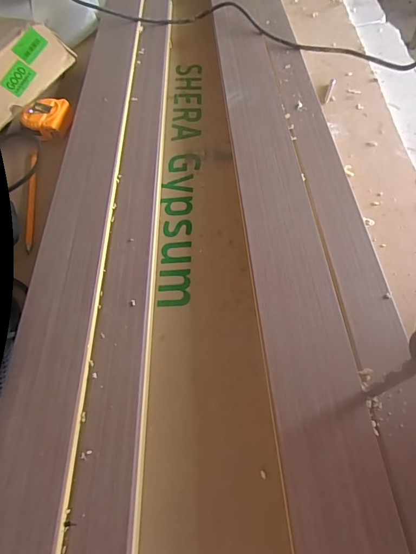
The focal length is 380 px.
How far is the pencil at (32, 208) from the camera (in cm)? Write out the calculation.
Edge pixels: (34, 153), (28, 253)
Physical span across the view ≈ 12.9 cm
Apparent span = √((34 - 28)² + (253 - 153)²) = 100 px
Distance = focal length · physical span / apparent span = 380 · 12.9 / 100 = 49.0 cm
